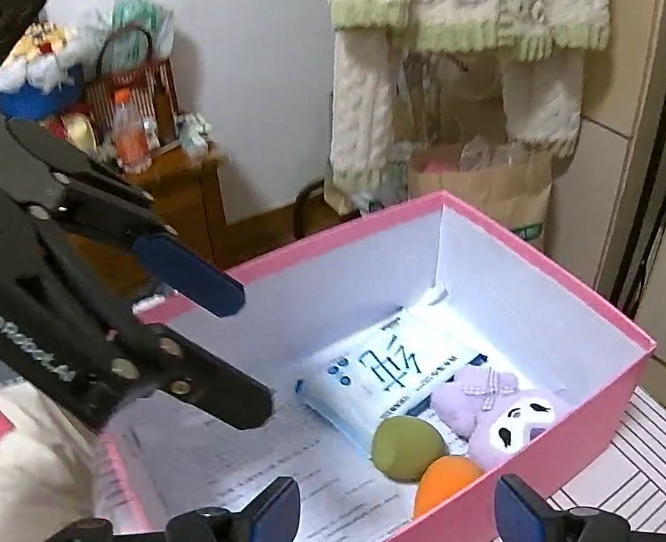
What's the z-distance of pixel column 351, row 153 from the camera? Roughly is fine.
Estimated at 1041 mm.

Find the depth of pixel column 464, row 96. Roughly is fine.
Close to 1382 mm.

Who's closer to the camera, pixel column 645, row 141 or pixel column 169, row 382?
I'd say pixel column 169, row 382.

Give the depth of pixel column 337, row 479 relative to the camera. Roughly is fine.
I'd estimate 342 mm.

